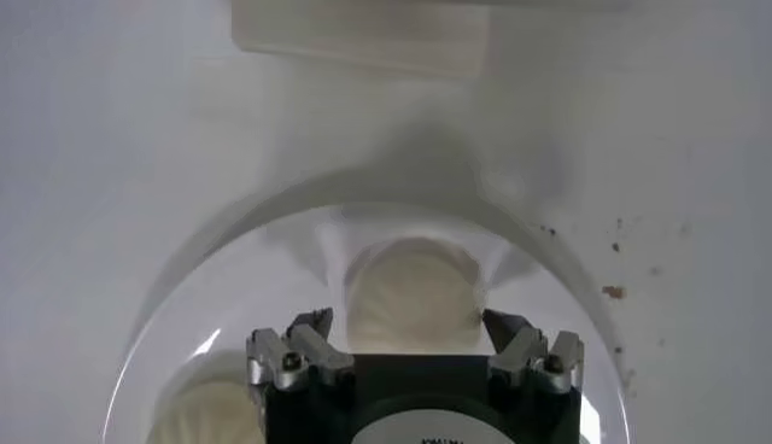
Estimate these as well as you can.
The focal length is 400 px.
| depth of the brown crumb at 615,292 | 10.4 inches |
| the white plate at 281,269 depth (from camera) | 9.4 inches |
